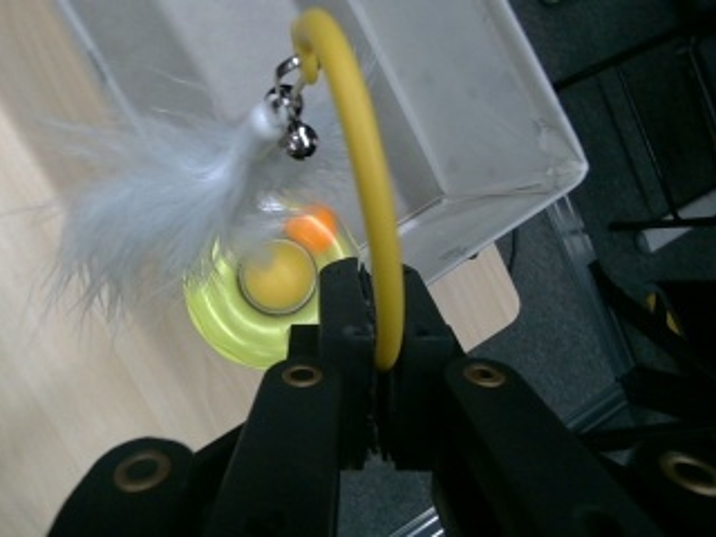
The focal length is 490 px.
the point at x=649, y=92 camera depth (m): 1.5
depth reading for the point at x=627, y=399 (m): 1.4
the point at x=410, y=361-the point at x=74, y=97 closer to camera: point at x=410, y=361
the point at x=578, y=61 depth (from camera) (m): 1.4
camera range to the point at x=645, y=359 (m): 1.5
